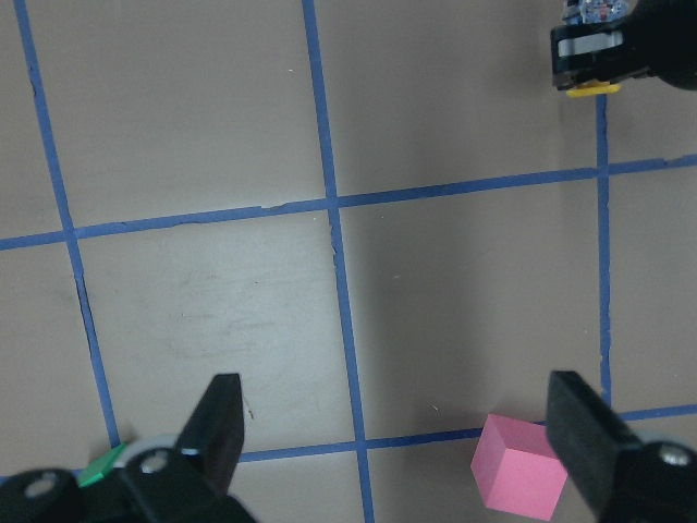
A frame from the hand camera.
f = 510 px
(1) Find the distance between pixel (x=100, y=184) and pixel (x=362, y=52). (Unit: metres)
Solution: 0.253 metres
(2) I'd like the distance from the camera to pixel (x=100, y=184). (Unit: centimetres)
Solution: 44.6 centimetres
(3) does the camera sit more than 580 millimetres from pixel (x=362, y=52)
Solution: No
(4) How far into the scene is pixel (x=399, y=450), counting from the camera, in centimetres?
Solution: 49.6 centimetres
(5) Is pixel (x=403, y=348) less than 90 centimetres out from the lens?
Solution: Yes
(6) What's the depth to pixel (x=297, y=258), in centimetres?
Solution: 45.9 centimetres
